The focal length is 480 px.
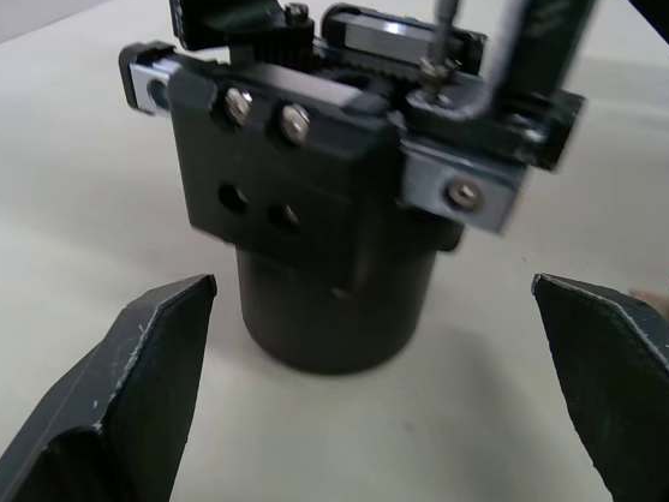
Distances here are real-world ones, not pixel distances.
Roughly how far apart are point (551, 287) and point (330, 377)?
5.4 cm

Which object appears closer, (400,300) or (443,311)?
(400,300)

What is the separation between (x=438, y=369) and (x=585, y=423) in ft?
0.129

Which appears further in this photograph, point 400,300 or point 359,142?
point 400,300

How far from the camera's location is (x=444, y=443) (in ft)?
0.333

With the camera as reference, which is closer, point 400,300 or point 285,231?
point 285,231

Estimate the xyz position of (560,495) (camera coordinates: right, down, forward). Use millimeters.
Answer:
(46, 49, 93)

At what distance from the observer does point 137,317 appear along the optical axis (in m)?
0.075

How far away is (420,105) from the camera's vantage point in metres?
0.071

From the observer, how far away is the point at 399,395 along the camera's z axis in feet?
0.361

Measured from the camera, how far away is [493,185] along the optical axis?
0.067 metres

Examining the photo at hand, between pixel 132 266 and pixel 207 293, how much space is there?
0.146 feet

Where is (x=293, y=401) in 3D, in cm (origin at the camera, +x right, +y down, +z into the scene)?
(-0.9, 3.4, 10.8)

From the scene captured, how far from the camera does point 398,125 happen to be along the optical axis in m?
0.071

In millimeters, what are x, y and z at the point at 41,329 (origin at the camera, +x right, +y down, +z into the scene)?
(-74, 20, 117)

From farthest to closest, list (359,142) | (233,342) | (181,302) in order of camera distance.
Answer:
(233,342) > (181,302) > (359,142)

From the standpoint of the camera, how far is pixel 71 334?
0.117m

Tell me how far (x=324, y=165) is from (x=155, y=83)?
4.4cm

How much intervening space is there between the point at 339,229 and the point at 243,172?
0.057 feet

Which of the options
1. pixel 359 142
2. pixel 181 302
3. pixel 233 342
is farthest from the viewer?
pixel 233 342

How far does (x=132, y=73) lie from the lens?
0.292 ft

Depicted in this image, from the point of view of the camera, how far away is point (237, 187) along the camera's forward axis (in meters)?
0.078
